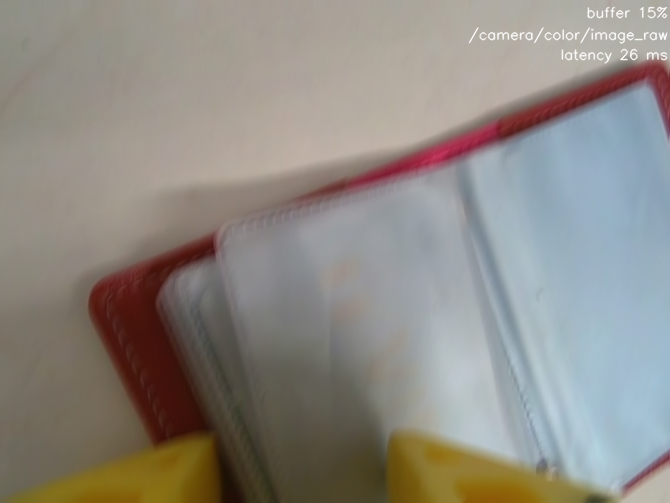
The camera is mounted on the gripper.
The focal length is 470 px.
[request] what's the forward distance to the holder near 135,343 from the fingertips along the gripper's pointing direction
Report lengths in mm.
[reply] 7 mm
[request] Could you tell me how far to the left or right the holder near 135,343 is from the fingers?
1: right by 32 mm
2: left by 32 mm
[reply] 2: left by 32 mm
